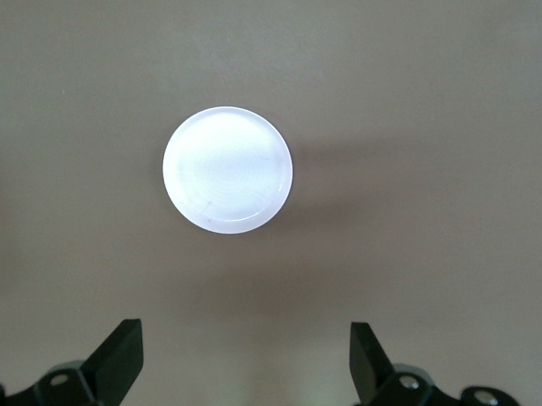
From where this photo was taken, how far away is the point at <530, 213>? approx. 21.6 in
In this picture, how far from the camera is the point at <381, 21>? approx. 18.6 in
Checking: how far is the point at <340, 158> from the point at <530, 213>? approx. 12.5 in
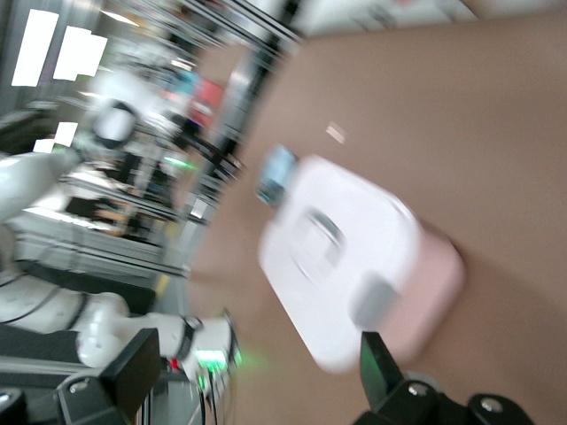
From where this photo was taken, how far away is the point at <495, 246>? approx. 17.6 in
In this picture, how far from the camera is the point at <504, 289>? approx. 16.7 in
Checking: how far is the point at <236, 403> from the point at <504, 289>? approx. 28.9 in
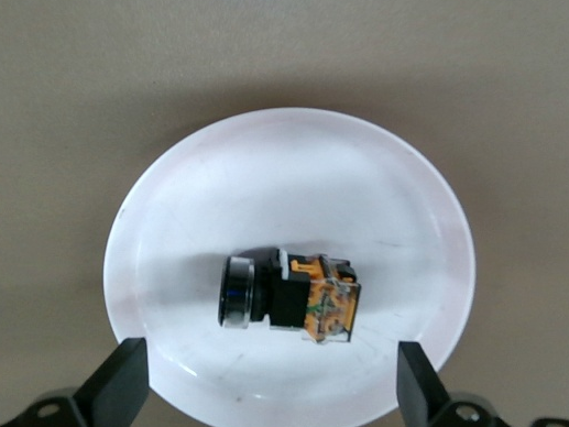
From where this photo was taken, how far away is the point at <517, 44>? approx. 7.7 in
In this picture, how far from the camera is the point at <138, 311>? approx. 8.9 in
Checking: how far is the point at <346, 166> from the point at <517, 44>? approx. 4.0 in
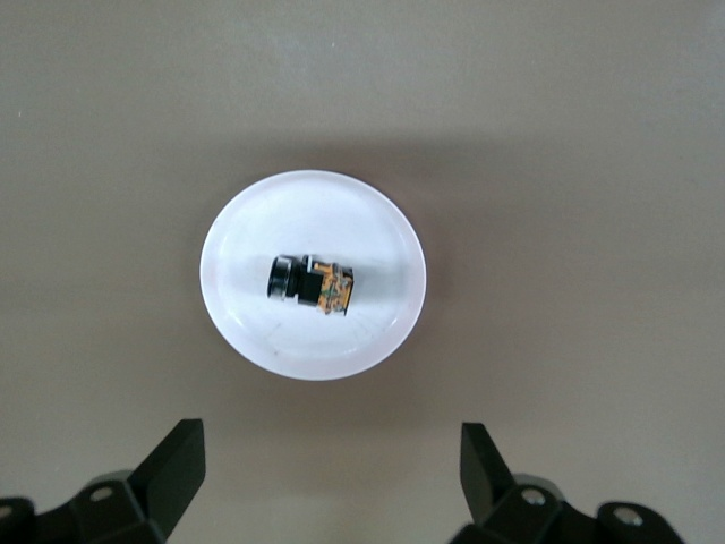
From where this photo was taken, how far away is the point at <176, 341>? approx. 15.6 in
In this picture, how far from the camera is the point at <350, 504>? approx. 18.5 in
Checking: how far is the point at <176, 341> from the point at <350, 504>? approx. 10.0 in
